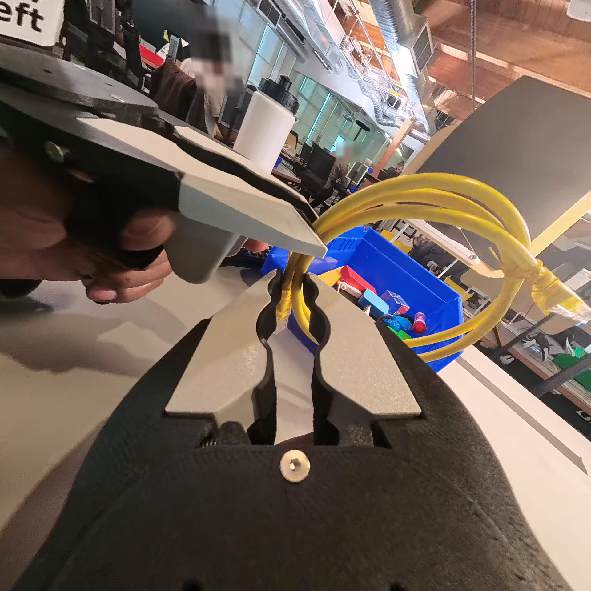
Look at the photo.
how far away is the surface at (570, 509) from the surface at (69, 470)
~504 millimeters

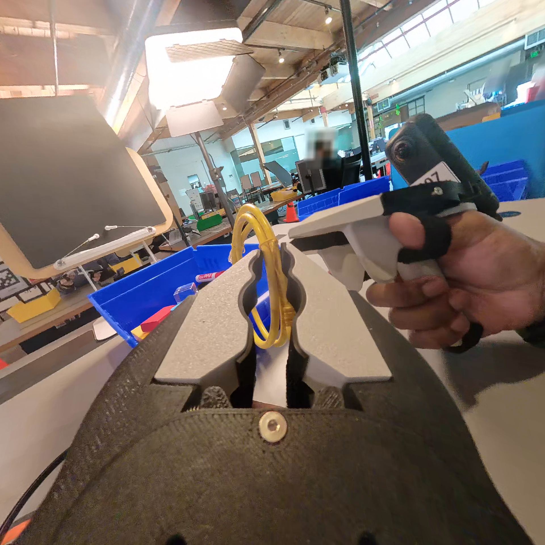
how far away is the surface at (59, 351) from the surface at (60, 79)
~4641 millimeters

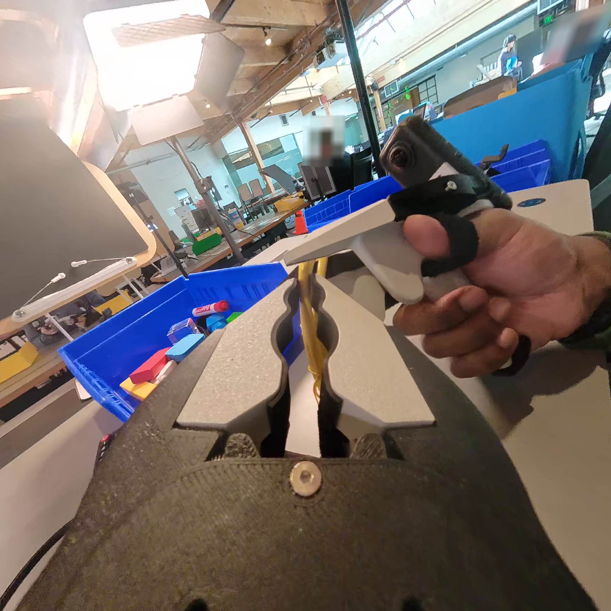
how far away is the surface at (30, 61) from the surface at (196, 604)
~5209 millimeters

